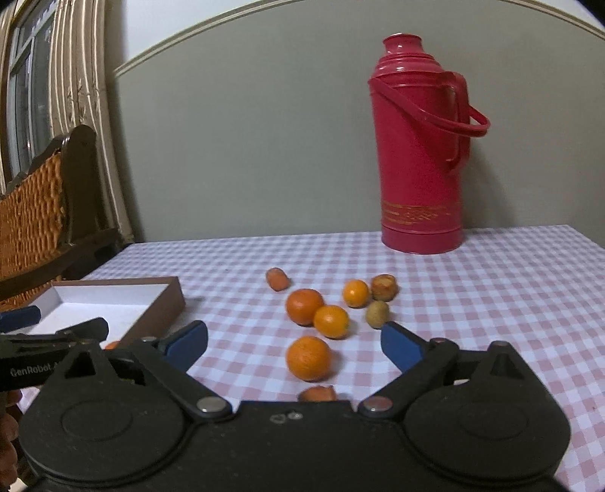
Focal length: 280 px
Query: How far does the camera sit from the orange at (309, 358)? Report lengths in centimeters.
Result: I'd say 21.4 centimeters.
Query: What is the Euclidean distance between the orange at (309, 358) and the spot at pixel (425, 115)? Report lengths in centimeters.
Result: Roughly 31.1 centimeters.
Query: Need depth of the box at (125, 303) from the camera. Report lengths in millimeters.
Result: Somewhere near 380 millimeters.
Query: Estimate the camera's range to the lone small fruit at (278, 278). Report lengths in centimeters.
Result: The depth is 37.8 centimeters.
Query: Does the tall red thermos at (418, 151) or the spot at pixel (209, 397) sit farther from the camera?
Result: The tall red thermos at (418, 151) is the more distant one.
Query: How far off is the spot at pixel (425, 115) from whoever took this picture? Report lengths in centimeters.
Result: 29.6 centimeters or so.
